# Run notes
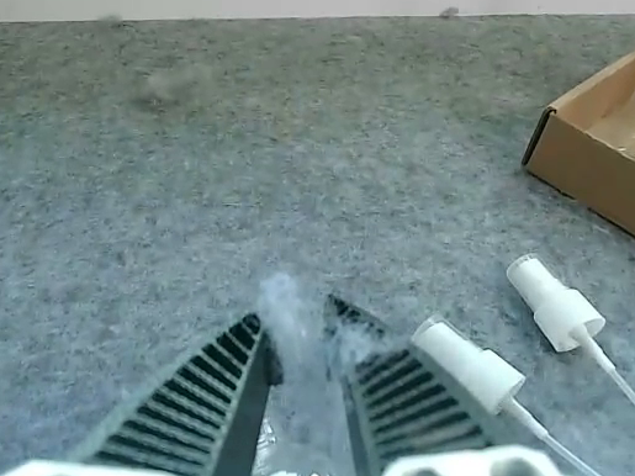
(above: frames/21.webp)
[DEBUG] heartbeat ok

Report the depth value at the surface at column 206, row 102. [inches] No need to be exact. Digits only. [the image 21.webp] 14
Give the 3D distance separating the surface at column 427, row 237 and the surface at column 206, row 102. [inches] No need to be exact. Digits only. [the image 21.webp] 6
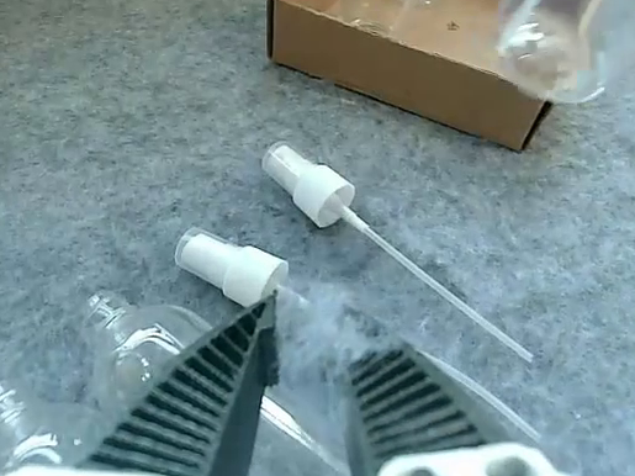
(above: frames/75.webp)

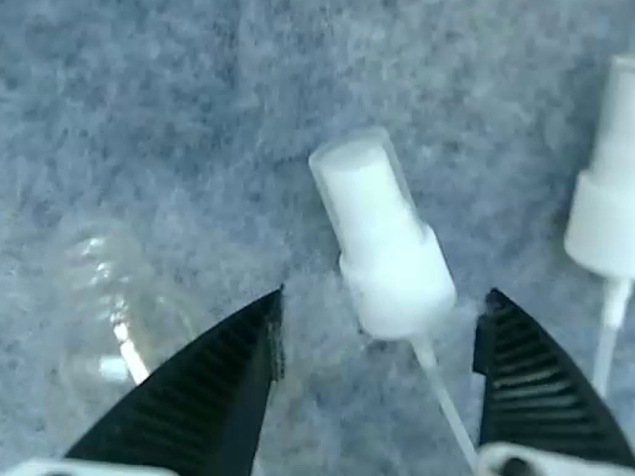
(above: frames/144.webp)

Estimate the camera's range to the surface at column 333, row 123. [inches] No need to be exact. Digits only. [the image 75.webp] 11
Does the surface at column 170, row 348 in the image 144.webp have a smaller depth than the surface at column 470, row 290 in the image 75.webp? yes
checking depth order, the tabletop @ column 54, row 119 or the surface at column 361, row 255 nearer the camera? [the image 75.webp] surface at column 361, row 255
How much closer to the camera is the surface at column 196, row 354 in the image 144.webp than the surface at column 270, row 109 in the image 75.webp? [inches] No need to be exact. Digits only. 7
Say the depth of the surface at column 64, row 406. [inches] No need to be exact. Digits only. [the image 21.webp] 8
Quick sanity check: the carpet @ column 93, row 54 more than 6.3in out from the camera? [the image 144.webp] no
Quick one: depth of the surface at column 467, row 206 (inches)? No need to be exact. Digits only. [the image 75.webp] 10
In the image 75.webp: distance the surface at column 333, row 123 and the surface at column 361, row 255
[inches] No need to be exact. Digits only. 3
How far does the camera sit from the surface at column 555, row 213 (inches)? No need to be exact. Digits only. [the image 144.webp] 5
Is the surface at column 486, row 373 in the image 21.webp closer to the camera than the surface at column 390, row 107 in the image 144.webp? no
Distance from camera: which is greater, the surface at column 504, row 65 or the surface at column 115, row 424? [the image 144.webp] surface at column 504, row 65
